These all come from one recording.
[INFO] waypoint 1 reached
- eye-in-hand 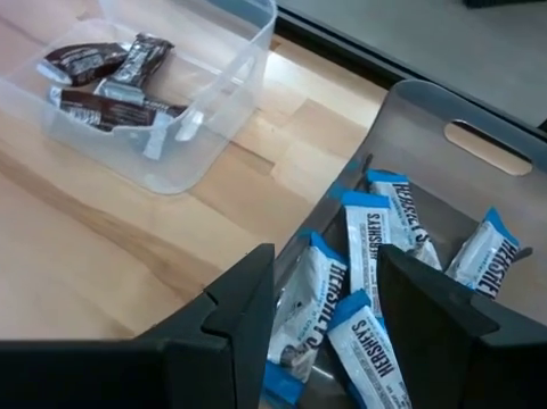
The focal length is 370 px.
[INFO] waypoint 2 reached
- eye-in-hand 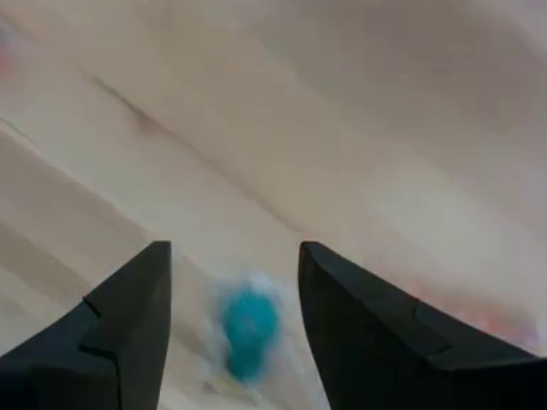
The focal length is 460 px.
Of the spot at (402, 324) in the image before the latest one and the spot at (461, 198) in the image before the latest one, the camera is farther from the spot at (461, 198) in the image before the latest one.
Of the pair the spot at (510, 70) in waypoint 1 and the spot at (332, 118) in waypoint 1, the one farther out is the spot at (510, 70) in waypoint 1.
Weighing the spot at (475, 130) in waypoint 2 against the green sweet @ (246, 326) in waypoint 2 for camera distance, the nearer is the spot at (475, 130) in waypoint 2.
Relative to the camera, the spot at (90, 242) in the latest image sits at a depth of 200 mm.
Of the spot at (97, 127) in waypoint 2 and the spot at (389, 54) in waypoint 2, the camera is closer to the spot at (389, 54) in waypoint 2.
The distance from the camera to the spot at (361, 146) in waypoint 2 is 162 mm.
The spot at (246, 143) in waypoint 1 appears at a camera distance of 286 mm.
